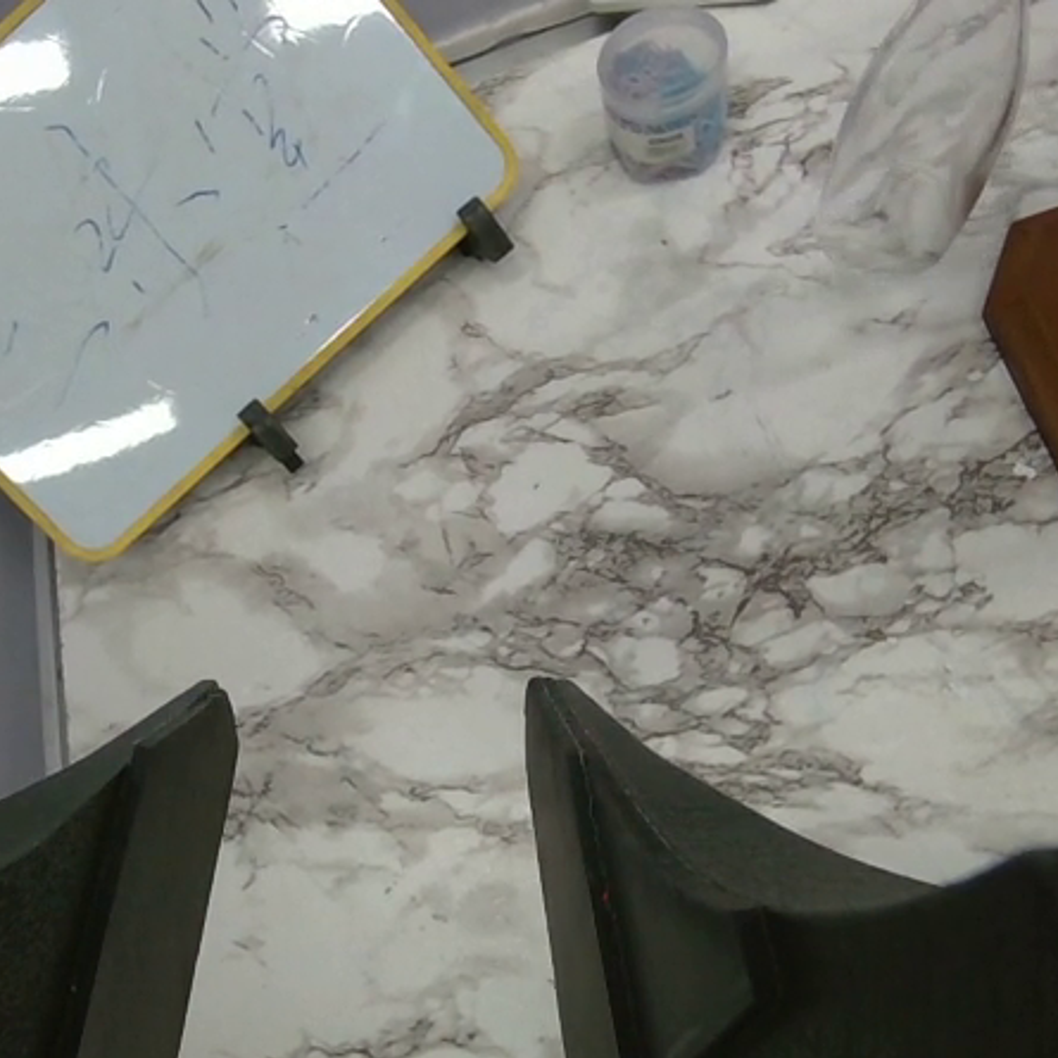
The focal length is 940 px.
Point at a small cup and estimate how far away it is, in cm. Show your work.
Pixel: (664, 58)
Edge pixels: (602, 93), (726, 93)
Apparent size = 726 − 602 = 124 px
True size ≈ 5.7 cm
Distance from the camera = focal length × true size / apparent size = 940 × 5.7 / 124 = 43.2 cm
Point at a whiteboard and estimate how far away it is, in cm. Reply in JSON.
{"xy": [153, 203], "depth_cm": 44.3}
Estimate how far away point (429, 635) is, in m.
0.436
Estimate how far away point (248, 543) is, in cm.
47.6
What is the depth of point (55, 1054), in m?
0.076
